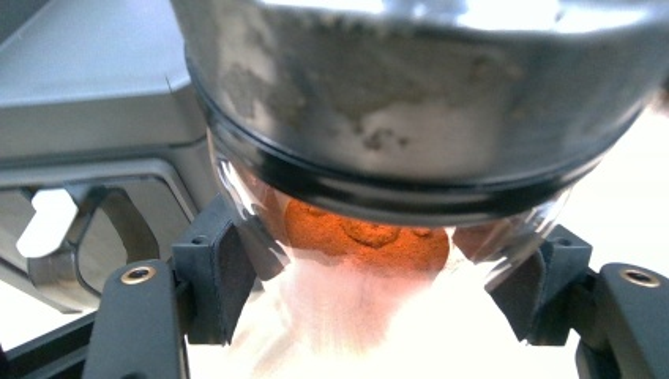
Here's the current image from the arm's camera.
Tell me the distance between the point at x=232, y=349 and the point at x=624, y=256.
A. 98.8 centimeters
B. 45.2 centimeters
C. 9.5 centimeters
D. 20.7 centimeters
D
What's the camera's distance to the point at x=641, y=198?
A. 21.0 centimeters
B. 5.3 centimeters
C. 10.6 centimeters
A
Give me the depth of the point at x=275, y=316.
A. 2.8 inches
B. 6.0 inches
B
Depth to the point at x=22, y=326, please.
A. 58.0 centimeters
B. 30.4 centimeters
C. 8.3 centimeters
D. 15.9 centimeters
D
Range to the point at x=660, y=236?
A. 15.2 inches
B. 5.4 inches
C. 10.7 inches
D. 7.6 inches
D
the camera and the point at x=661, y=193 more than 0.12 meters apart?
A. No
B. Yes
B
